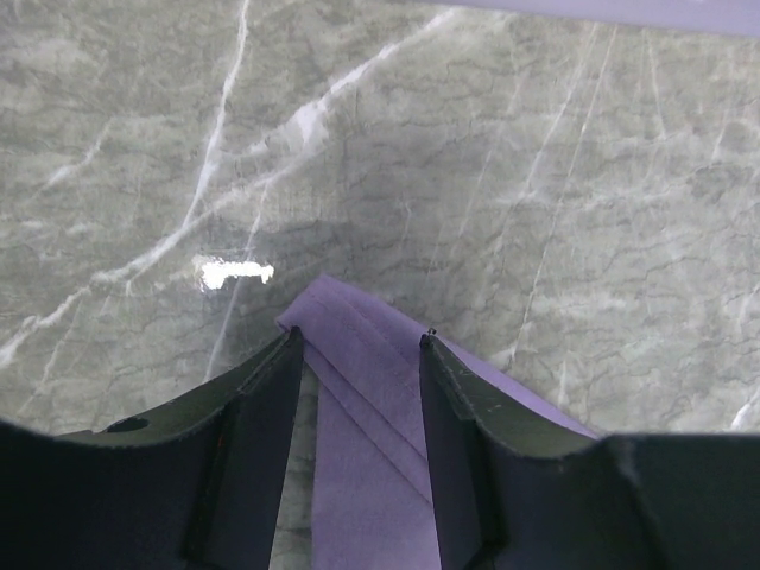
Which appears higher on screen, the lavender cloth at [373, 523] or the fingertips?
In the 2D image, the fingertips appear higher than the lavender cloth at [373, 523].

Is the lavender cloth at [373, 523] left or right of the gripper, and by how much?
Something like 0.5 cm to the right.

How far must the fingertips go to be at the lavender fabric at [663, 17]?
About 15.9 cm from the lavender fabric at [663, 17].

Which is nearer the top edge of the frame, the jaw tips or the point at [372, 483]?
The jaw tips are nearer the top of the frame than the point at [372, 483].

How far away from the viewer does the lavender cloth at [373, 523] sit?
Somewhere near 16.4 cm.

